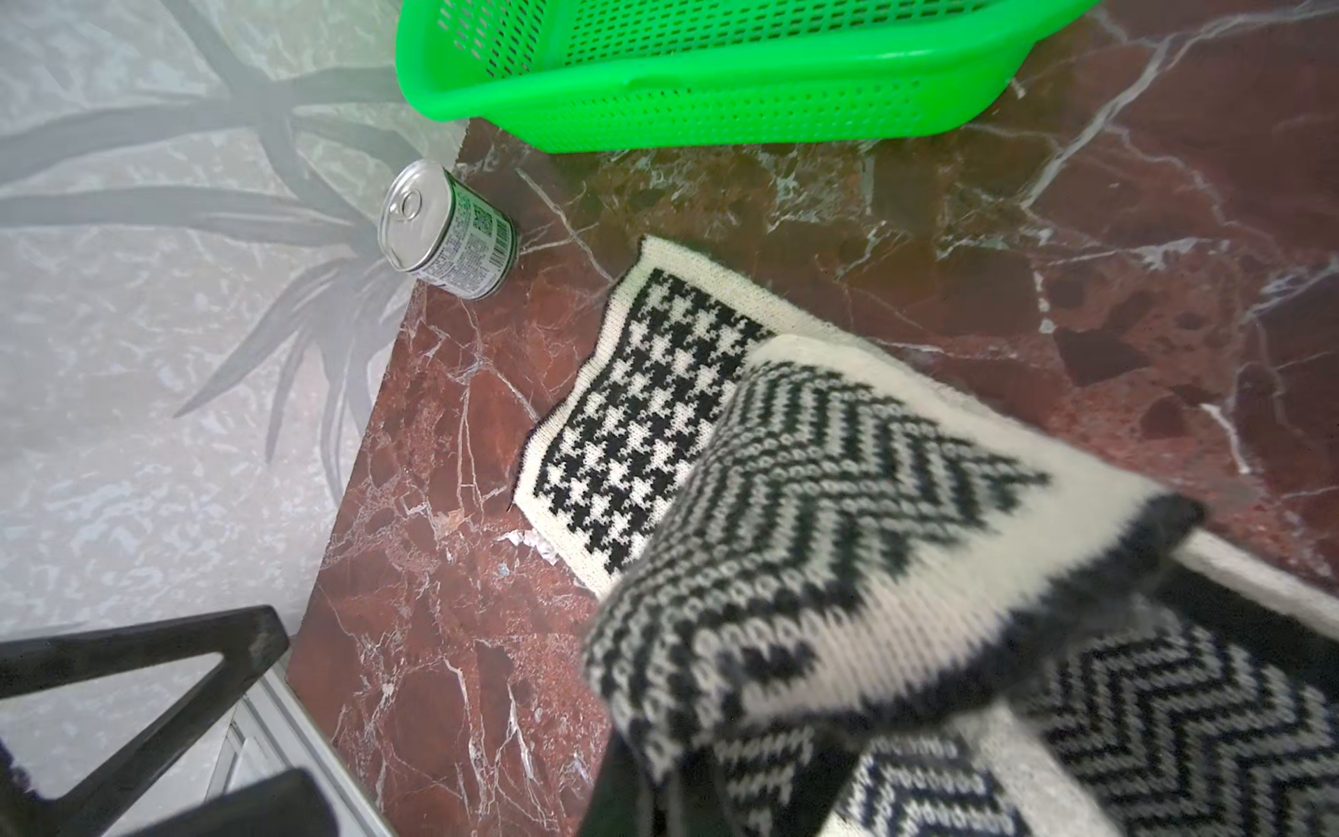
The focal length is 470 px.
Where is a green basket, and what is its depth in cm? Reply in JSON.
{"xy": [583, 74], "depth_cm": 21.9}
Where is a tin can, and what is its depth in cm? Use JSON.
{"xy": [443, 236], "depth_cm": 31.4}
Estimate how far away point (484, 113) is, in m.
0.264
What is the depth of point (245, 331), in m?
0.371
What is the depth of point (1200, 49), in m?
0.198
